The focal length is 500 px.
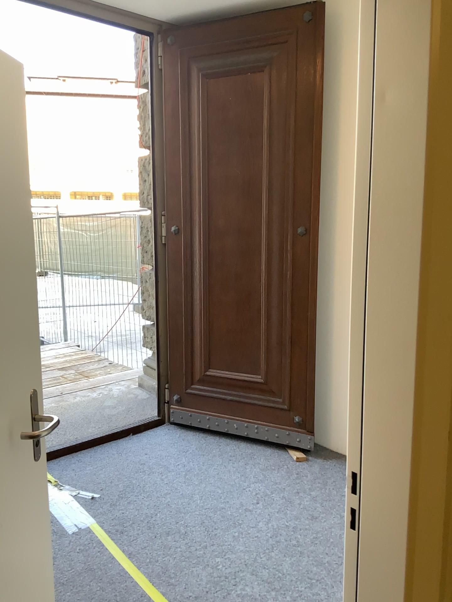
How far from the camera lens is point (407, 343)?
2.93ft

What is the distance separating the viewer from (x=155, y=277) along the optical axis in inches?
149

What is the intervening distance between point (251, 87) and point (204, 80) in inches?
14.1

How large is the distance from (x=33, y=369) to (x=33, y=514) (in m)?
0.45

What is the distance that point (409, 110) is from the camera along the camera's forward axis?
0.86 m

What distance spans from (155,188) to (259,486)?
7.04ft

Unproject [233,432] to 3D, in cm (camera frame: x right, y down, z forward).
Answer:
(6, 100, 363)

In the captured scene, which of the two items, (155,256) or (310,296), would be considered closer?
(310,296)

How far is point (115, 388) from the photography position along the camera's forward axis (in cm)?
462

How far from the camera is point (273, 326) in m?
3.35

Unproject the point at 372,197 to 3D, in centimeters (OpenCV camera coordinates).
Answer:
(27, -18, 93)

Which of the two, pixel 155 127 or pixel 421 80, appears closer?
pixel 421 80

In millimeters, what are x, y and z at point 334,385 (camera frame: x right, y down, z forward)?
(743, 621, 3400)

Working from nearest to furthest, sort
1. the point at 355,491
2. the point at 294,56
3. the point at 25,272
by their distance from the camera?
the point at 355,491 → the point at 25,272 → the point at 294,56

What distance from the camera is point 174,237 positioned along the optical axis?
11.9 ft

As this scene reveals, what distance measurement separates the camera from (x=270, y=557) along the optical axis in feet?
7.68

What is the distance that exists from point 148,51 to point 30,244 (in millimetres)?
2674

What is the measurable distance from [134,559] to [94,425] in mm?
1590

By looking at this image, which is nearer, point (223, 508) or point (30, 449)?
point (30, 449)

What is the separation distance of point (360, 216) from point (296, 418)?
2615 millimetres

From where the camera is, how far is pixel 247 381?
3.52m

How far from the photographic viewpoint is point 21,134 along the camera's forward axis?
1284 millimetres

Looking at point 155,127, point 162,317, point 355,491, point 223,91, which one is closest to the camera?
point 355,491
